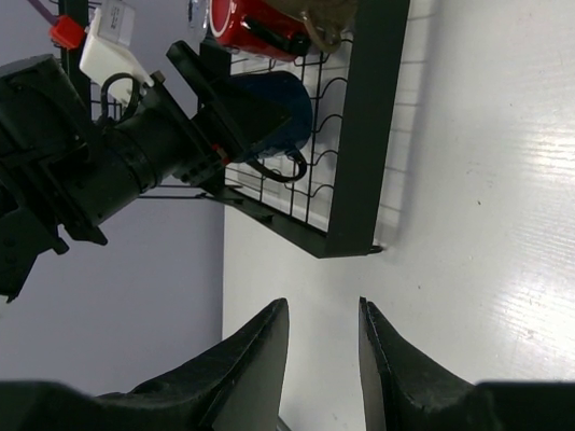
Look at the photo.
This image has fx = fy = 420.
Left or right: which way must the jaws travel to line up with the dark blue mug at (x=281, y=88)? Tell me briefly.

That's left.

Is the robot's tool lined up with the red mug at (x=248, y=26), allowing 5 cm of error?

No.

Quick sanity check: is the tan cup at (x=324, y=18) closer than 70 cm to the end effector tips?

Yes.

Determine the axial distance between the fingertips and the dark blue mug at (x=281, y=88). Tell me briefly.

Approx. 31.1 cm.

